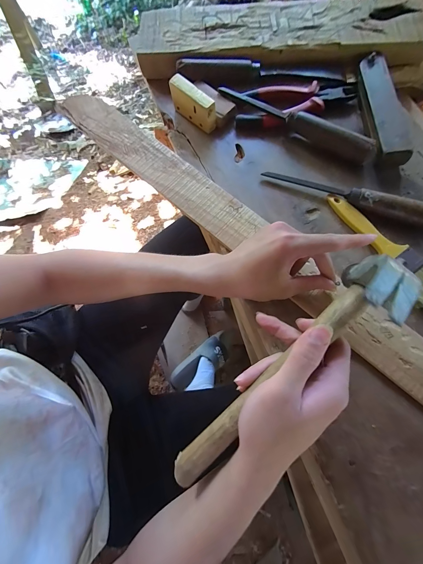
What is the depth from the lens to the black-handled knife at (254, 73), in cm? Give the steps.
Opposite edges: (176, 71), (344, 74)
Actual size across the line of sight ≈ 26.2 cm
Size in pixels = sqrt((344 - 176)^2 + (74 - 71)^2) = 168 px
Focal length ≈ 260 px
Depth = focal length * actual size / size in pixels = 260 * 26.2 / 168 = 40.5 cm
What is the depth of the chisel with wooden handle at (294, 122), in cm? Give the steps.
Opposite edges: (218, 91), (374, 154)
Actual size across the line of sight ≈ 24.6 cm
Size in pixels = sqrt((374 - 218)^2 + (154 - 91)^2) = 168 px
Depth = focal length * actual size / size in pixels = 260 * 24.6 / 168 = 38.1 cm
